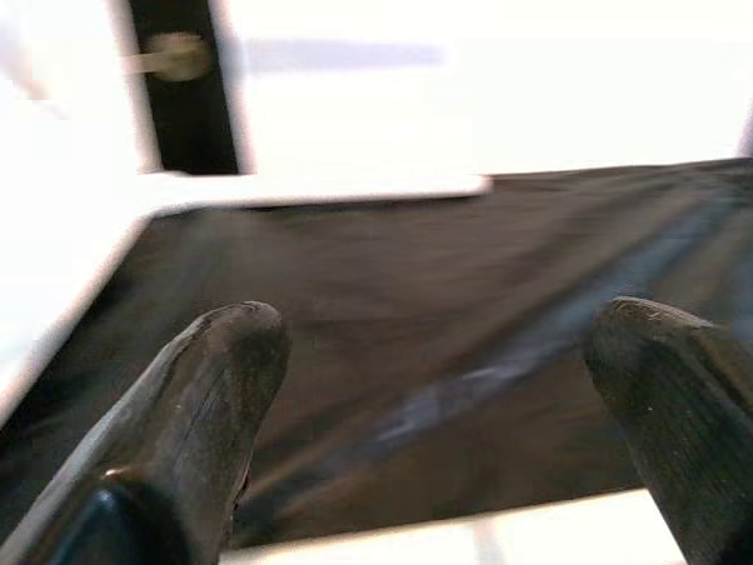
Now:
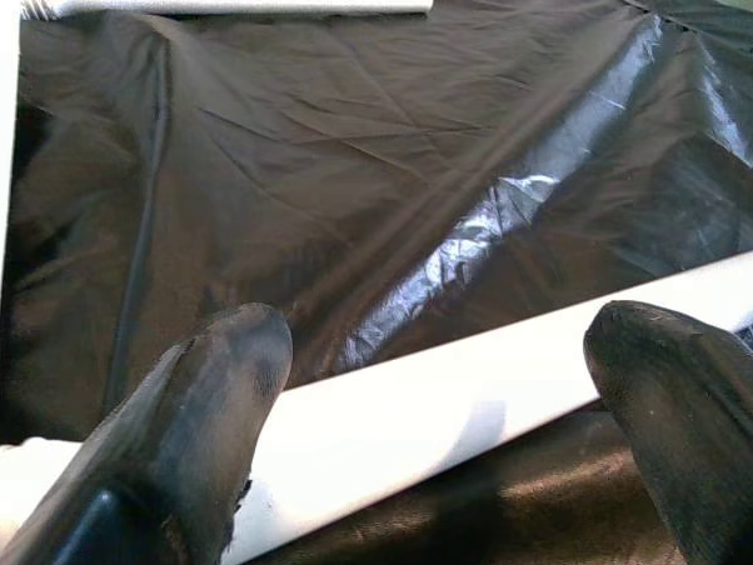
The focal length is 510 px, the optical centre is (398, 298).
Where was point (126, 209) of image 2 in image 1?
[138, 374]
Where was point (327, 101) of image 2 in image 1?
[344, 282]
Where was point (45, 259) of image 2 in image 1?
[60, 413]
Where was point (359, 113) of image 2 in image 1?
[367, 294]
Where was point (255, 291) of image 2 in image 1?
hidden
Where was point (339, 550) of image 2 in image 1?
out of view
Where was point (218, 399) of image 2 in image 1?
on the gripper
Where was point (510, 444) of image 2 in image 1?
out of view
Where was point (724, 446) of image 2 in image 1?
on the gripper
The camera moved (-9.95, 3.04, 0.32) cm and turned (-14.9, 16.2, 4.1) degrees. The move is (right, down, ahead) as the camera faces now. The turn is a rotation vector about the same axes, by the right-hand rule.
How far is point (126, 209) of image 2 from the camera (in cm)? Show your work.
Match in image 1: (138, 374)
Lens distortion: small
With the camera's turn undone = (138, 374) rotated by (14.9, -16.2, -4.1) degrees = (-74, 270)
Disparity in x = -74 − 126 = -200 px
Pixels from centre = -74 − 398 = -472 px
Depth = (focal length × move right − pixels from centre × move ahead) ÷ disparity = (510 × (-9.95) − (-472) × 0.32) ÷ (-200) = (-5074.5 − (-151.04)) ÷ (-200) = -4923.46 ÷ (-200) = 24.6 cm
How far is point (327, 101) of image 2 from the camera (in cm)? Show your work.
Match in image 1: (344, 282)
Lens distortion: small
With the camera's turn undone = (344, 282) rotated by (14.9, -16.2, -4.1) degrees = (176, 148)
Disparity in x = 176 − 327 = -151 px
Pixels from centre = 176 − 398 = -222 px
Depth = (focal length × move right − pixels from centre × move ahead) ÷ disparity = (510 × (-9.95) − (-222) × 0.32) ÷ (-151) = (-5074.5 − (-71.04)) ÷ (-151) = -5003.46 ÷ (-151) = 33.1 cm
